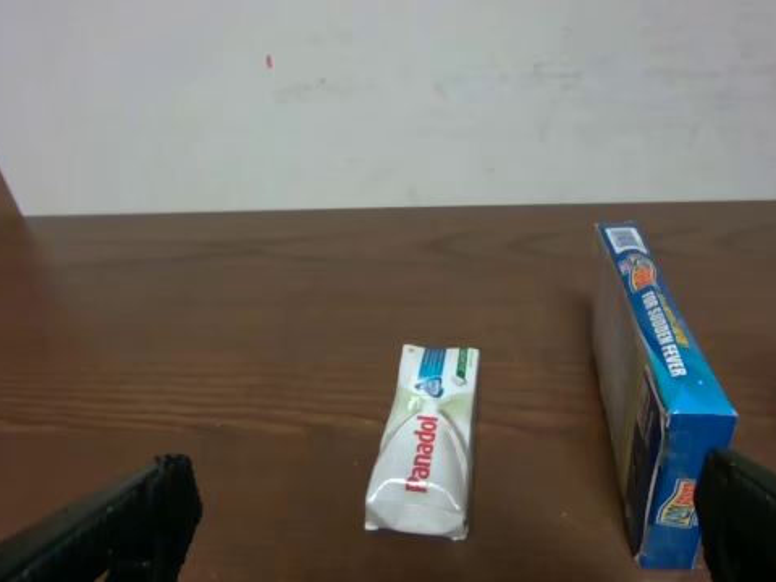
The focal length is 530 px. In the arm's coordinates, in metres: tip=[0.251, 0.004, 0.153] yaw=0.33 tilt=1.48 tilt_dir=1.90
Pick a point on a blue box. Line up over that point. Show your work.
Blue box: at (673, 417)
Spot straight below the gripper: below the picture
Gap right in the picture ≈ 0.089 m
Gap up in the picture ≈ 0.076 m
Picture right, in the arm's axes = (cos(yaw), sin(yaw)) = (cos(0.33), sin(0.33)) = (0.946, 0.324)
Picture up, in the arm's axes = (-sin(yaw), cos(yaw)) = (-0.324, 0.946)
Move = gap right × picture right + gap up × picture up = 0.089 × (0.946, 0.324) + 0.076 × (-0.324, 0.946) = (0.060, 0.101) m
New position = tip + move = (0.251, 0.004) + (0.060, 0.101) = (0.311, 0.105) m
Length of the move = √(0.060² + 0.101²) = 0.117 m
Lined up to begin with (within 0.02 m)? 0.117 ≥ 0.02, so no
